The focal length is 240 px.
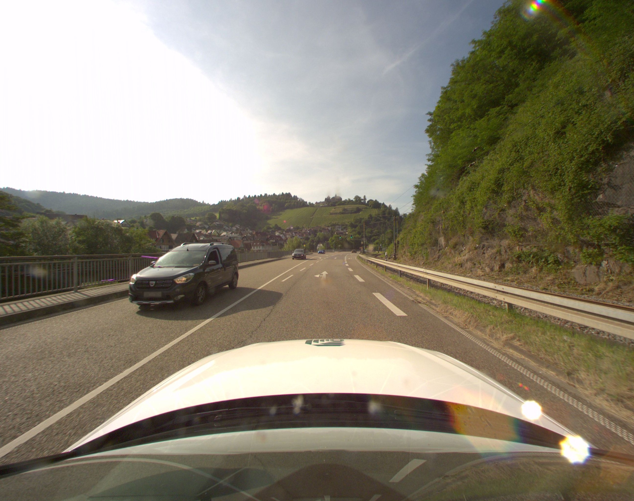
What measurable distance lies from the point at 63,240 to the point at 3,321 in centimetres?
6033

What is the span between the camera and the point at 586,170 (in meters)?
9.97

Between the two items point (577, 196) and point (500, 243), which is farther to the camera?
point (500, 243)

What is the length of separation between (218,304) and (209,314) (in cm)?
112

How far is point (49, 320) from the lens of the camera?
17.9ft

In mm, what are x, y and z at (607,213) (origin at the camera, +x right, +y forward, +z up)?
(10603, 8787, 1311)

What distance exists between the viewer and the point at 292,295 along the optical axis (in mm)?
8084

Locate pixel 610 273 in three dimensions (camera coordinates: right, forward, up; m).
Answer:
(11.11, 9.11, -0.91)

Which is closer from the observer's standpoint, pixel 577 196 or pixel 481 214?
pixel 577 196

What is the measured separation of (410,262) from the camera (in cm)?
2987

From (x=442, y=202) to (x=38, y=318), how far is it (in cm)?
2627

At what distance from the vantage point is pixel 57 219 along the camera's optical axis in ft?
149

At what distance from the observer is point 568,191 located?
10152 millimetres

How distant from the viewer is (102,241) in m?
49.0

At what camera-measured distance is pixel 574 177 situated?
32.9 ft

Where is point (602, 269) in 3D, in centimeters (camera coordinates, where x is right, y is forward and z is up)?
(1106, 933, -78)

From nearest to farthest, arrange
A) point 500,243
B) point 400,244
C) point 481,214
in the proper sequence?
1. point 500,243
2. point 481,214
3. point 400,244

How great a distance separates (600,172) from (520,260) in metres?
5.44

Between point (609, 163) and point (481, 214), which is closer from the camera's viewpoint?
point (609, 163)

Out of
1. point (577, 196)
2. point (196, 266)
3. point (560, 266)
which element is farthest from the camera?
point (560, 266)

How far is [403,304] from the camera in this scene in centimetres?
675

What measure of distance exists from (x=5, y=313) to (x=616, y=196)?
741 inches

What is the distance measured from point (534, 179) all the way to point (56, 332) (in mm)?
18291
